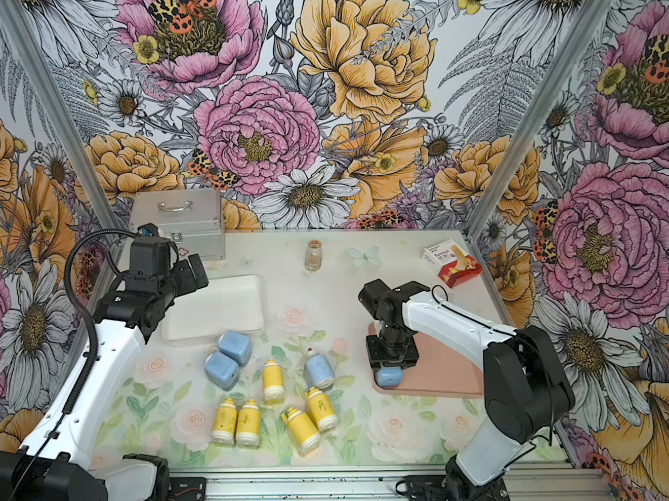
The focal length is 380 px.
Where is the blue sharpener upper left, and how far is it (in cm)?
(236, 347), 89.1 cm
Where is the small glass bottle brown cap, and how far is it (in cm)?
(313, 256), 113.0 cm
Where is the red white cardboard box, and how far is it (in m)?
(451, 264), 1.097 m
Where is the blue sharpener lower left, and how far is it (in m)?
(223, 372), 0.848 m
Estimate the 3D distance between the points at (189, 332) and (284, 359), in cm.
26.1
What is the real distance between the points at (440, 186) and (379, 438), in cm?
74.9
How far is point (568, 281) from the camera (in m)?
0.868
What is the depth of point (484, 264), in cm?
121.6
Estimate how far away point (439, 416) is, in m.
0.859
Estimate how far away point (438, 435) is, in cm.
83.3
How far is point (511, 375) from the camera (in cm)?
47.1
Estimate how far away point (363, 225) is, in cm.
127.7
